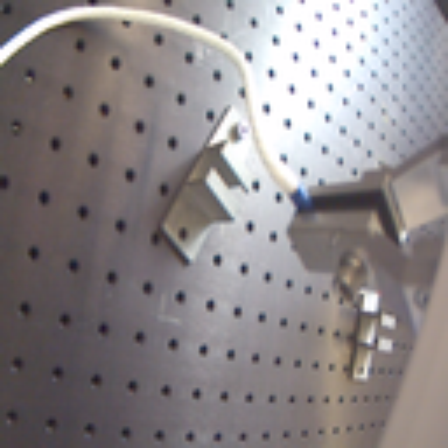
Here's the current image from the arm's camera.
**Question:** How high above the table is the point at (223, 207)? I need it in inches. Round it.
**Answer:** 1in

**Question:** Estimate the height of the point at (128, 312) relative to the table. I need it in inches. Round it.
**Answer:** 0in

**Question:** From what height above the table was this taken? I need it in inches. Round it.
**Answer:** 9in

